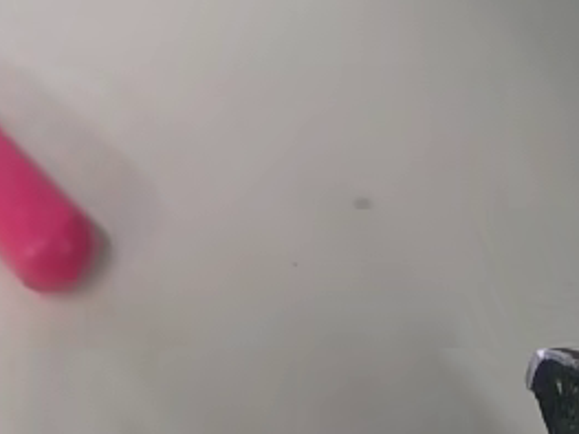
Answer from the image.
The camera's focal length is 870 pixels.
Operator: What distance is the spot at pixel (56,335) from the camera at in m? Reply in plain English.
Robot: Its depth is about 0.189 metres.
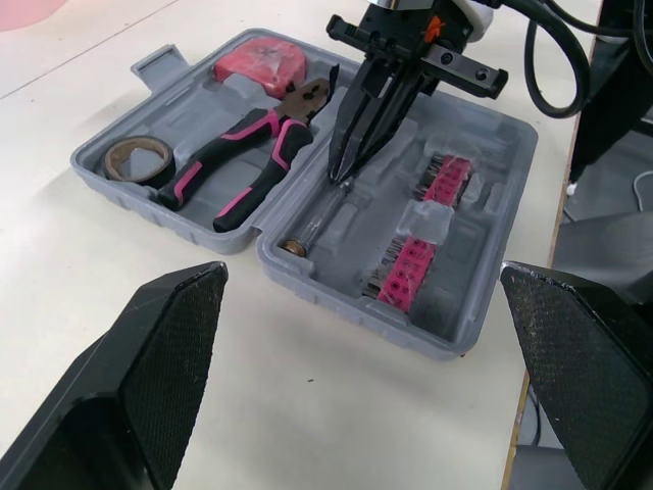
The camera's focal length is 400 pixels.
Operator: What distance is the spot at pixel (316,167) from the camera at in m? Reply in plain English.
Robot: Its depth is about 0.245 metres.
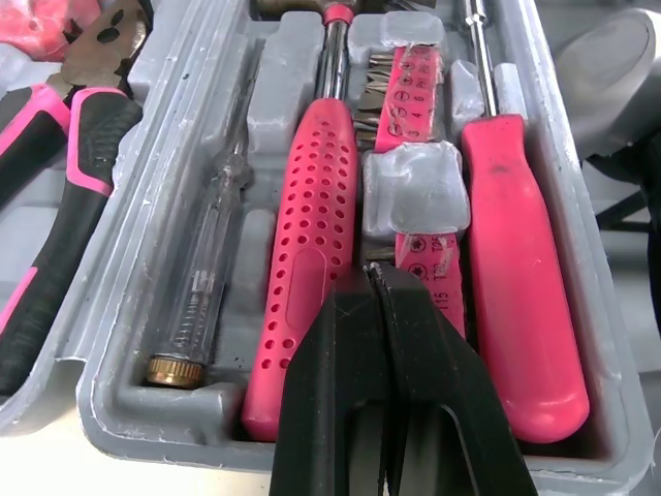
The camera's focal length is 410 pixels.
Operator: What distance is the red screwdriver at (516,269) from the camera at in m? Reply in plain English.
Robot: Its depth is about 0.094 metres.
